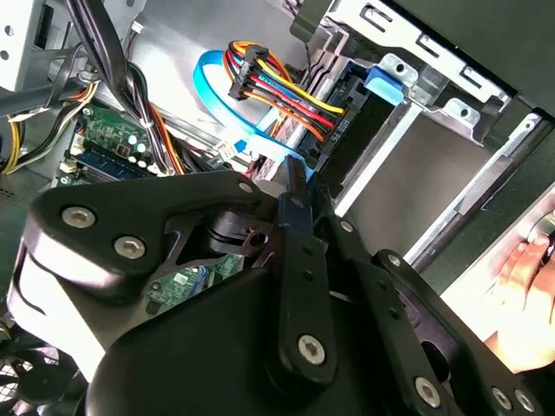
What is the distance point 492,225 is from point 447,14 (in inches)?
3.68

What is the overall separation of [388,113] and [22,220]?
33.2 cm

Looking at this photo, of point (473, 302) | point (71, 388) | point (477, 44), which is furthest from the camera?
point (473, 302)

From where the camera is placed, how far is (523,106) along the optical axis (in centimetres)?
13.7

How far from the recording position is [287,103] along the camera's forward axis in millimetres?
157

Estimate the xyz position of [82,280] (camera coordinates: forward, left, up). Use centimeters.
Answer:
(6.5, 3.7, -1.4)

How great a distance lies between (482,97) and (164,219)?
0.13 meters

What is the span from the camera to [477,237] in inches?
6.26

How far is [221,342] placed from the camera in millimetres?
66

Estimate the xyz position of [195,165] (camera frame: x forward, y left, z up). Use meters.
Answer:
(0.255, 0.060, 0.030)

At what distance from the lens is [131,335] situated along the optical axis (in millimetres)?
60

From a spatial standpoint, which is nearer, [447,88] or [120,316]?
[120,316]

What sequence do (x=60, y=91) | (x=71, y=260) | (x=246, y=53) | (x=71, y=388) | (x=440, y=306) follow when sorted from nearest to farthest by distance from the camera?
(x=71, y=260) → (x=440, y=306) → (x=246, y=53) → (x=60, y=91) → (x=71, y=388)

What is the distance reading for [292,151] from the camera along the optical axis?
164 mm

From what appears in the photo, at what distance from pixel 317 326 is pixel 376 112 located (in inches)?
4.54

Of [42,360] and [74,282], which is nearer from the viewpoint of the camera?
[74,282]

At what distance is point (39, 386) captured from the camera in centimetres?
29.7

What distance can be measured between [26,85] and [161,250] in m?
0.20

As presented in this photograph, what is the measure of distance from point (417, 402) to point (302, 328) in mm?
25

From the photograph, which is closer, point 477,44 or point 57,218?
point 57,218

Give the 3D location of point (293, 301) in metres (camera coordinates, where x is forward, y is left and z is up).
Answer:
(0.073, -0.004, -0.020)

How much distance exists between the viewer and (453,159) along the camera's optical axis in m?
0.20

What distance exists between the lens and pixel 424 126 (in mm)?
259
